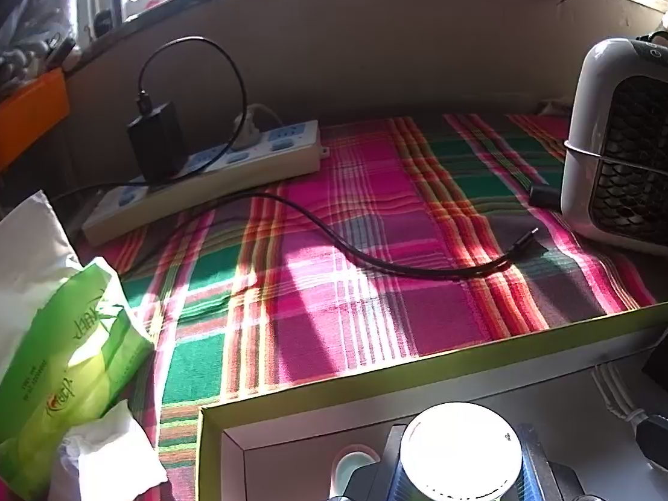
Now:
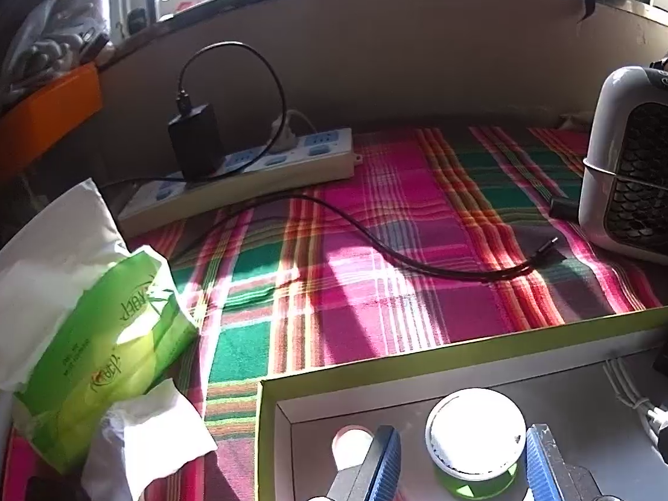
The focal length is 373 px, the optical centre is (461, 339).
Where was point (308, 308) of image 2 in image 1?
[264, 317]
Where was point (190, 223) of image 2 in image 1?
[153, 229]
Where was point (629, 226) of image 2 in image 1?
[617, 213]
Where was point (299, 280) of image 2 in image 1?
[256, 286]
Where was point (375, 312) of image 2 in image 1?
[334, 319]
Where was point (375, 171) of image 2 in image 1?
[341, 164]
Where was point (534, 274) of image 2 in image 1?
[513, 269]
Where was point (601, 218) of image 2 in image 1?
[586, 205]
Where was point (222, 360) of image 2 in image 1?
[175, 378]
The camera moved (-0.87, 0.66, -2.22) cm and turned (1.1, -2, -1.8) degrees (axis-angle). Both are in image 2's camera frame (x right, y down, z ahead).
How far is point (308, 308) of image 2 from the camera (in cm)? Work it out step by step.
In image 1: (264, 317)
Lens distortion: too large to triangulate
Depth ≈ 19.6 cm
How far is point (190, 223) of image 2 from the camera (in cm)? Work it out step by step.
In image 1: (153, 229)
Lens distortion: too large to triangulate
Depth ≈ 26.0 cm
